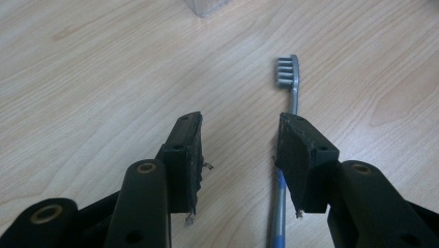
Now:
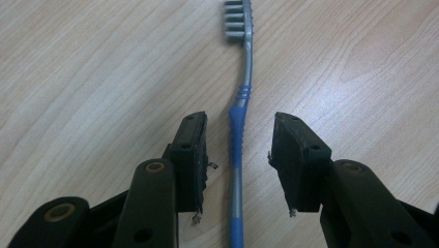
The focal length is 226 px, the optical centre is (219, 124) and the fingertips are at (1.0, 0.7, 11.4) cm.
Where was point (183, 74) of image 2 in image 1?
[240, 108]
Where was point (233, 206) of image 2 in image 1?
[277, 224]
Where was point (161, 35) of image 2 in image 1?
[225, 78]
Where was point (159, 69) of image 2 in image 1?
[222, 103]
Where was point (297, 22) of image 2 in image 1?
[333, 77]
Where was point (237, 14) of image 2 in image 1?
[288, 67]
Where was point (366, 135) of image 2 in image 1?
[395, 175]
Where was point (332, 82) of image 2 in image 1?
[363, 126]
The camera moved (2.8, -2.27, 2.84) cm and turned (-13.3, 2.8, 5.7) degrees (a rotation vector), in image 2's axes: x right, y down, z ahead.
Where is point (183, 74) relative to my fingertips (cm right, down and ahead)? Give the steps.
Same point in image 1: (240, 108)
Lens distortion: small
Corrected for the turn = (240, 108) rotated by (13.3, -2.8, -5.7) degrees = (225, 52)
Disparity in x = 225 − 183 = 42 px
Pixels from centre = 225 − 219 = 6 px
Depth = (focal length × move right − pixels from centre × move ahead) / disparity = (226 × 2.8 − 6 × 2.84) / 42 = (632.8 − 17.04) / 42 = 615.76 / 42 = 14.7 cm
Right of the camera = (x − centre x) × depth / focal length = (183 − 219) × 14.7 / 226 = -2.3 cm
Down from the camera = (y − centre y) × depth / focal length = (74 − 124) × 14.7 / 226 = -3.3 cm
Offset = (right, down, depth) − fingertips = (-2.3, -3.3, 14.7) − (1.0, 0.7, 11.4) = (-3.3, -4.0, 3.3) cm
Is that point where the fingertips would close? no
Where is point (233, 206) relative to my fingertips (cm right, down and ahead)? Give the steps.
Same point in image 1: (277, 224)
Lens distortion: small
Corrected for the turn = (277, 224) rotated by (13.3, -2.8, -5.7) degrees = (268, 160)
Disparity in y = 160 − 206 = -46 px
Pixels from centre = 160 − 124 = 36 px
Depth = (focal length × move down − pixels from centre × move ahead) / disparity = (226 × (-2.27) − 36 × 2.84) / (-46) = (-513.02 − 102.24) / (-46) = -615.26 / (-46) = 13.4 cm
Right of the camera = (x − centre x) × depth / focal length = (233 − 219) × 13.4 / 226 = 0.8 cm
Down from the camera = (y − centre y) × depth / focal length = (206 − 124) × 13.4 / 226 = 4.9 cm
Offset = (right, down, depth) − fingertips = (0.8, 4.9, 13.4) − (1.0, 0.7, 11.4) = (-0.2, 4.2, 2.0) cm
Is that point where the fingertips would close? no
